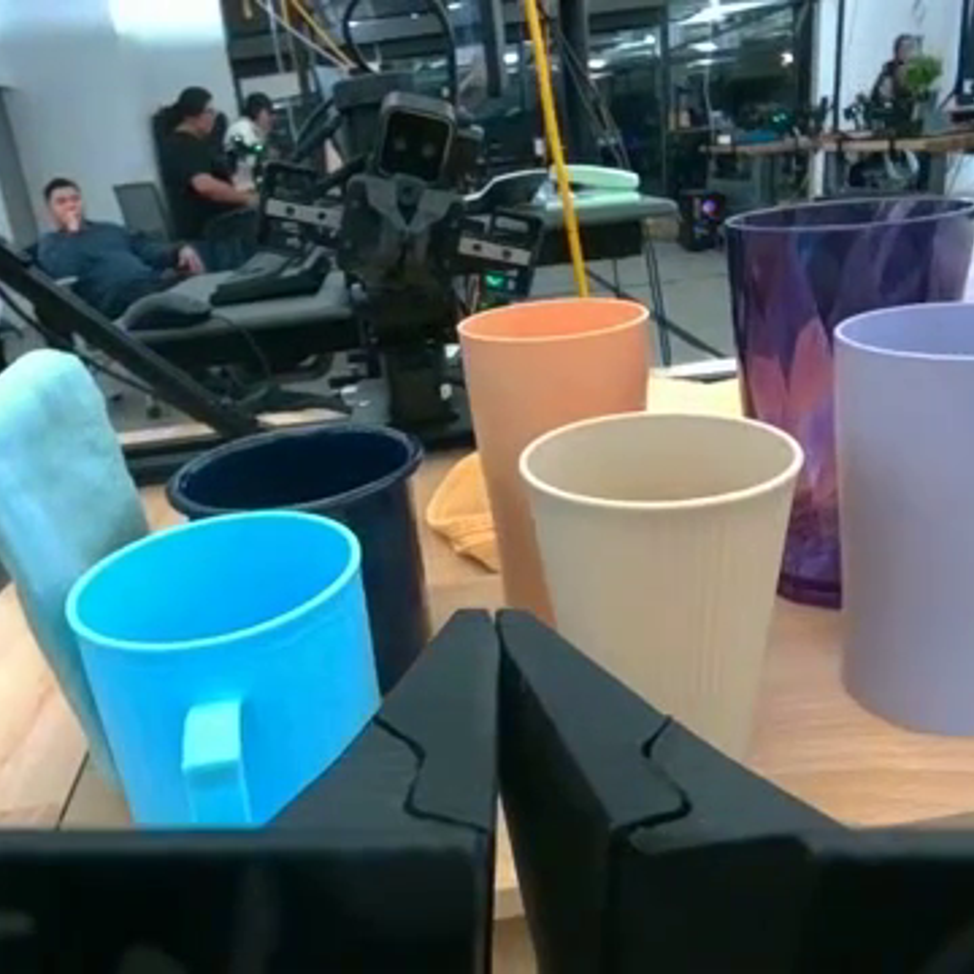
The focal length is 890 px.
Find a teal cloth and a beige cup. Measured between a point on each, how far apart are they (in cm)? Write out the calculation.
Teal cloth: at (28, 512), depth: about 28.6 cm
Beige cup: at (658, 545), depth: about 23.7 cm
Gap in the image plane: about 19.1 cm
Depth gap = 28.6 - 23.7 = 4.9 cm
Straight-line distance = sqrt(gap in the image plane^2 + depth gap^2) = sqrt(19.1^2 + 4.9^2) = 19.7 cm
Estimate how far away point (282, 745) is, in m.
0.243
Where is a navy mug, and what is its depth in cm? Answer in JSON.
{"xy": [334, 472], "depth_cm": 39.3}
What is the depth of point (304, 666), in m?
0.241
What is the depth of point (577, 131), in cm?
150.0
